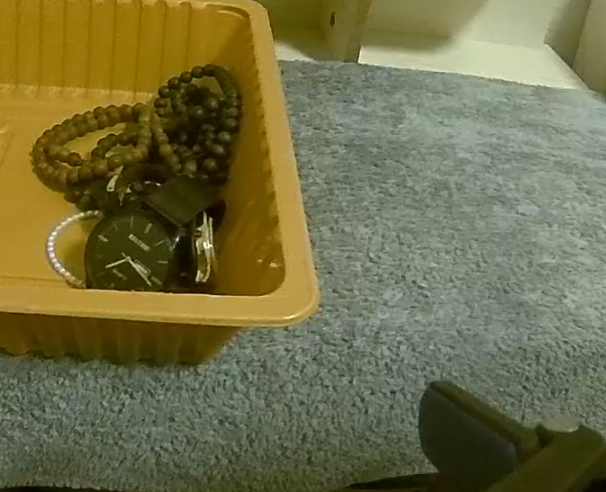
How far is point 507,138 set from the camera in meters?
0.468

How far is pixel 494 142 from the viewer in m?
0.460

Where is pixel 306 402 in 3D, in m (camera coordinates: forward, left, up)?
(0.284, -0.002, -0.067)

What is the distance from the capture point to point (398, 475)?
0.305 metres

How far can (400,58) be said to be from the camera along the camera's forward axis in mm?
547

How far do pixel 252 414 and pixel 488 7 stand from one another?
0.468 metres

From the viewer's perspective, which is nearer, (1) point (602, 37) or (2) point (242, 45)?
(2) point (242, 45)

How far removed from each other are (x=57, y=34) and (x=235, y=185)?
18.0 centimetres

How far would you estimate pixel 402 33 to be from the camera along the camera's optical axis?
58.5cm

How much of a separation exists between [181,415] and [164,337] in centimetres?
3.7

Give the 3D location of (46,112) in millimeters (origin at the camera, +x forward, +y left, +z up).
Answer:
(394, 160, 84)

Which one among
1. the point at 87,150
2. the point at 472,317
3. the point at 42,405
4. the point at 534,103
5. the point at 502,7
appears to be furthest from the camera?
the point at 502,7

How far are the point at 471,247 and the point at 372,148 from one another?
0.320ft

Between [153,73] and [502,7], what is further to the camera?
[502,7]

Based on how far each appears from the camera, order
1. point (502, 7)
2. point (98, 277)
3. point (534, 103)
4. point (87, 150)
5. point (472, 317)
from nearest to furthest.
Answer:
point (98, 277), point (472, 317), point (87, 150), point (534, 103), point (502, 7)

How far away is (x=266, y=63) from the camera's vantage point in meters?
0.361

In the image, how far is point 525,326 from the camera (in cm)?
33.4

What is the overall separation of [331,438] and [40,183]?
20.4cm

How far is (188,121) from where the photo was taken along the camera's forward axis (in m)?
0.357

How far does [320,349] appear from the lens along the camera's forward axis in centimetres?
30.2

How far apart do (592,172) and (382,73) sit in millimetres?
175

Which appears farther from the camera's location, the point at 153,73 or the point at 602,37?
the point at 602,37

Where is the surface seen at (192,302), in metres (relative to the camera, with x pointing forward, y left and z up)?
(0.229, 0.038, -0.020)
